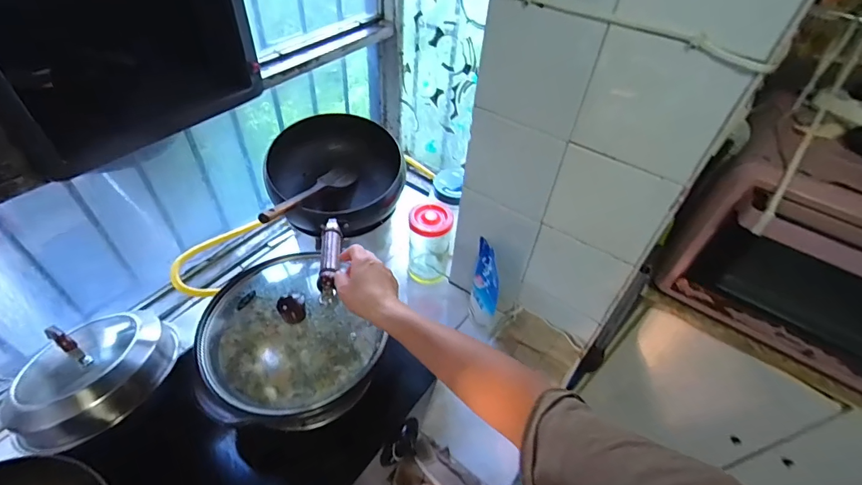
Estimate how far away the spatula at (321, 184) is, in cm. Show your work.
Edges: (258, 218), (355, 173)
Physical size ≈ 19.8 cm
Apparent size = √((355 − 258)² + (218 − 173)²) = 107 px
Focal length ≈ 420 px
Distance = focal length × physical size / apparent size = 420 × 19.8 / 107 = 77.7 cm
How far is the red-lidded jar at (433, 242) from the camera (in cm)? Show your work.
Edges: (431, 201), (430, 284)
Physical size ≈ 17.3 cm
Apparent size = √((431 − 430)² + (284 − 201)²) = 83 px
Distance = focal length × physical size / apparent size = 420 × 17.3 / 83 = 87.5 cm
